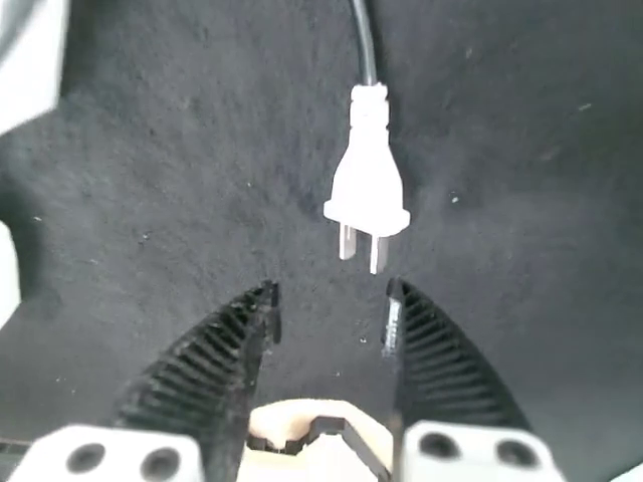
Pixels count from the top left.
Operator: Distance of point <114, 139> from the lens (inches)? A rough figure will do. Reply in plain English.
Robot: Point <114, 139> has a depth from the camera of 5 inches.
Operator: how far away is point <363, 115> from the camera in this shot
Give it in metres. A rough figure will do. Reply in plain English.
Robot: In camera coordinates, point <363, 115> has a depth of 0.13 metres.
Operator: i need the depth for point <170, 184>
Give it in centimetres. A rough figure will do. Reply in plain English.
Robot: Point <170, 184> lies at roughly 15 centimetres from the camera.
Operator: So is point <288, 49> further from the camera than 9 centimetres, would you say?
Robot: yes
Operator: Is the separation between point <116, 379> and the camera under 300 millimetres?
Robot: yes
